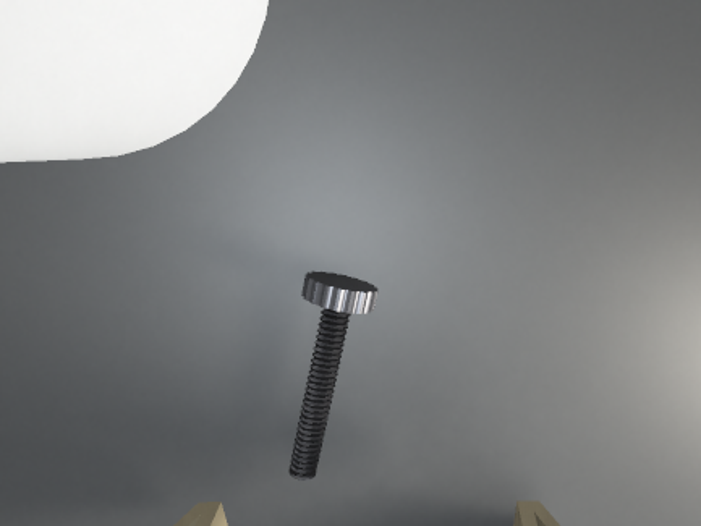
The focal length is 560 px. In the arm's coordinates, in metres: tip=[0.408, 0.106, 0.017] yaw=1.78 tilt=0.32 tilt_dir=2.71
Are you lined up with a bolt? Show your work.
Bolt: at (326, 360)
Going straight down, the gripper lands at: (363, 477)
Error right in the image ≈ -0.007 m
Error up in the image ≈ 0.034 m
Image right, in the arm's axes = (cos(yaw), sin(yaw)) = (cos(1.78), sin(1.78)) = (-0.208, 0.978)
Image up, in the arm's axes = (-sin(yaw), cos(yaw)) = (-0.978, -0.208)
Move = error right × image right + error up × image up = -0.007 × (-0.208, 0.978) + 0.034 × (-0.978, -0.208) = (-0.032, -0.014) m
Target = tip + move = (0.408, 0.106) + (-0.032, -0.014) = (0.376, 0.092) m
Length of the move = √((-0.032)² + (-0.014)²) = 0.035 m
Lined up (within 0.02 m)? 0.035 ≥ 0.02, so no
